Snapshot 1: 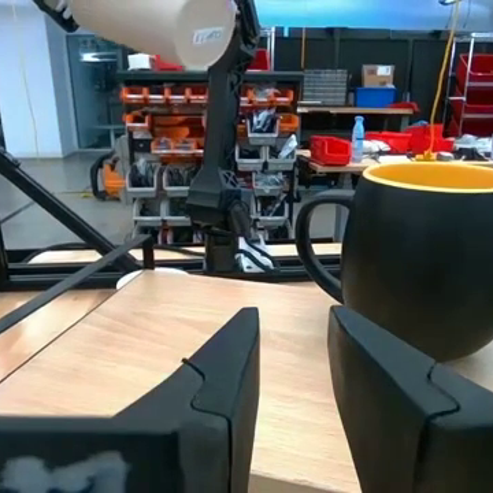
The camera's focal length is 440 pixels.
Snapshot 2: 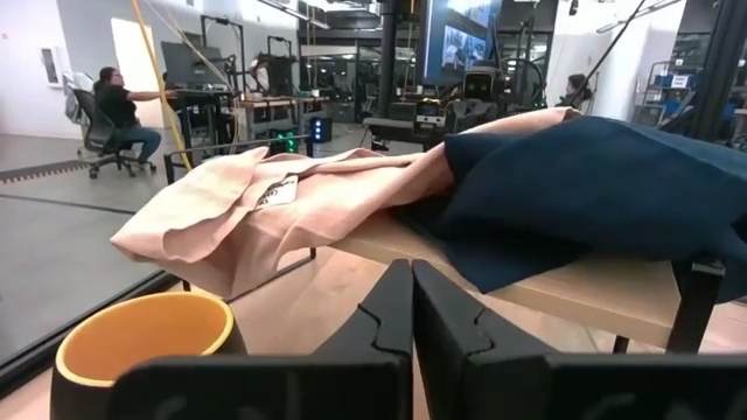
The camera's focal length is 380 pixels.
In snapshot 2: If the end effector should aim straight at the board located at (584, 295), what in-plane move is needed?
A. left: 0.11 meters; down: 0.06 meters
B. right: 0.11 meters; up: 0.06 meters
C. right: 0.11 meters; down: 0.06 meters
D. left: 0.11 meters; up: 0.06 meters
C
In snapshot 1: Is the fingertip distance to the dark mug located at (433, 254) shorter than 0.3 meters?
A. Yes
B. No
A
